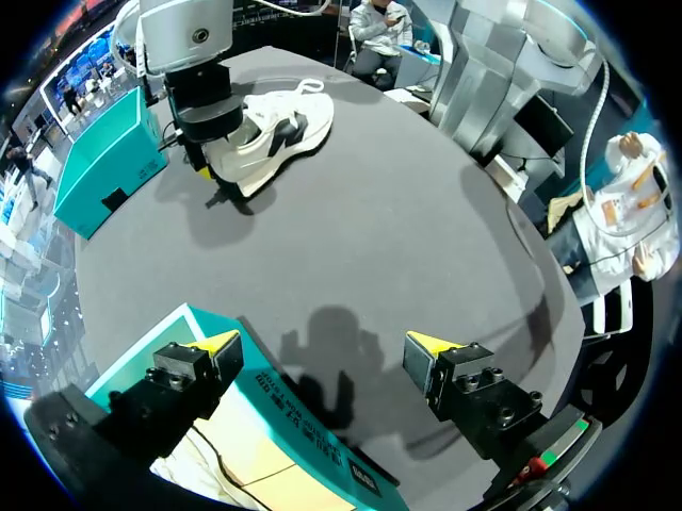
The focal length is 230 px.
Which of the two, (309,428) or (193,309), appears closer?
(193,309)

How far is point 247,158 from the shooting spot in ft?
1.002

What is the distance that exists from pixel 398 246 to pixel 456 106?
0.674 metres

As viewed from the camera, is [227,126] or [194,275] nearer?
[227,126]

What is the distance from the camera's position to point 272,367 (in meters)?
0.259

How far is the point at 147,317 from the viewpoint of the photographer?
0.268m

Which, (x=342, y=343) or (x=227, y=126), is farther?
(x=342, y=343)

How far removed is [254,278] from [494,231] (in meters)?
0.456

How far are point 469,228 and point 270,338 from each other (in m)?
0.389

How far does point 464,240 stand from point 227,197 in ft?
1.412

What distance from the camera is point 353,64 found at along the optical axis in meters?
1.193

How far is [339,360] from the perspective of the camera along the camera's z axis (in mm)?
278

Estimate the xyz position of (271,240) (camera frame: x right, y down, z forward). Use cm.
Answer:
(-9.5, -2.3, 33.5)

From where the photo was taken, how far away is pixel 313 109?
0.391 meters

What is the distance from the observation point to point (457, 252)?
35.0 cm

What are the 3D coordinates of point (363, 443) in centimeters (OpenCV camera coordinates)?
(4.2, 26.4, 23.2)

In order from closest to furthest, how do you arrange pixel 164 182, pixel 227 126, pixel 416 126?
1. pixel 227 126
2. pixel 164 182
3. pixel 416 126

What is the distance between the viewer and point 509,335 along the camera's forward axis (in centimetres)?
29.8

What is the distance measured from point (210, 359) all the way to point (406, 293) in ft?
0.956

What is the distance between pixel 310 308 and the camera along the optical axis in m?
0.302

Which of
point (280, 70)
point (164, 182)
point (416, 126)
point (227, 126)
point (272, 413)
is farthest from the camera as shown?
point (280, 70)

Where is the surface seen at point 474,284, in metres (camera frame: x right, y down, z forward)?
(0.241, 0.051, 0.330)

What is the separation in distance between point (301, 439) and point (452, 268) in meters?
0.326
